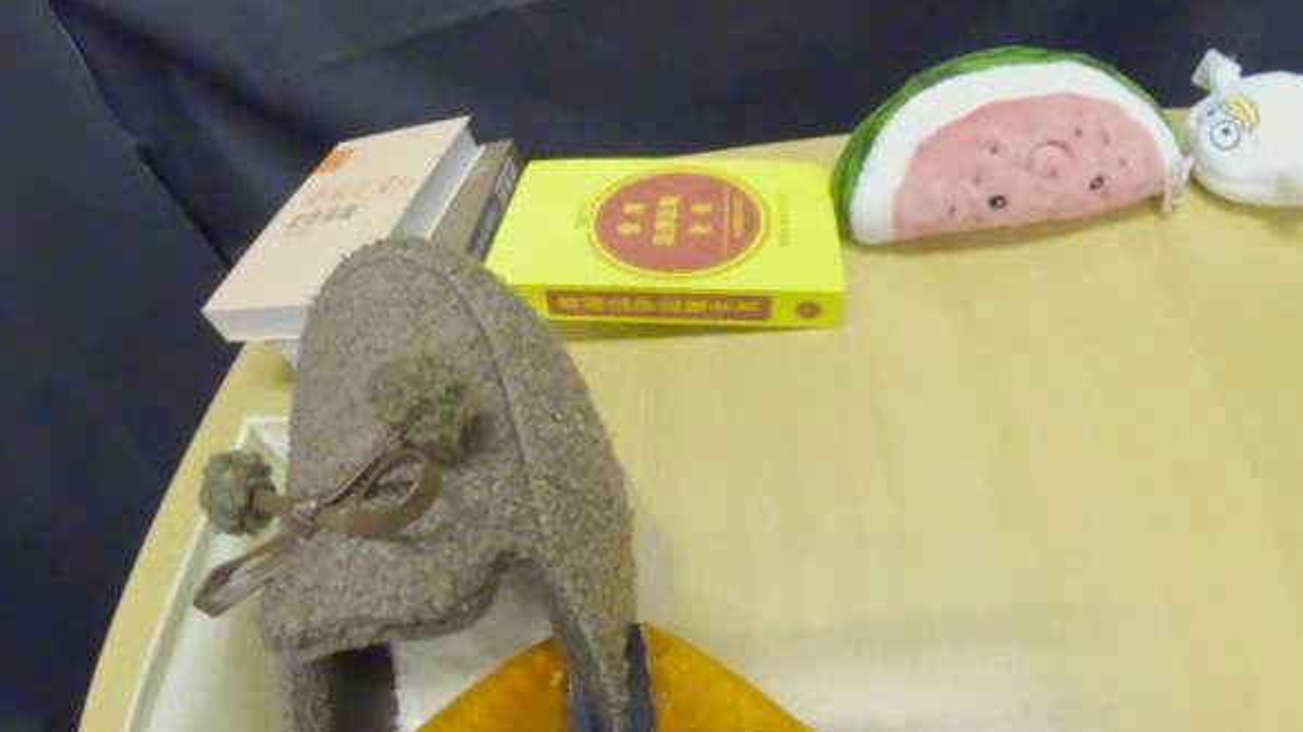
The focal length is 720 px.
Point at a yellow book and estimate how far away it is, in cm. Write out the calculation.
Location: (677, 245)
Endpoints: (492, 242), (837, 242)
Apparent span = 837 - 492 = 345 px
True span ≈ 25.8 cm
Depth = focal length * true span / apparent span = 720 * 25.8 / 345 = 53.8 cm
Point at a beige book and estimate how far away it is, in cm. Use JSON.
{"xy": [336, 223], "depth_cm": 56.1}
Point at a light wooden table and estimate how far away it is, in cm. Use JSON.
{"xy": [1110, 501], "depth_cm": 34.6}
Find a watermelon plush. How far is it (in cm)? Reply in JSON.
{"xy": [1010, 150], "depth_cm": 47.2}
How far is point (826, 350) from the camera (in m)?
0.49
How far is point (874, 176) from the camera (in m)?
0.52
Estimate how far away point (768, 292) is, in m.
0.49
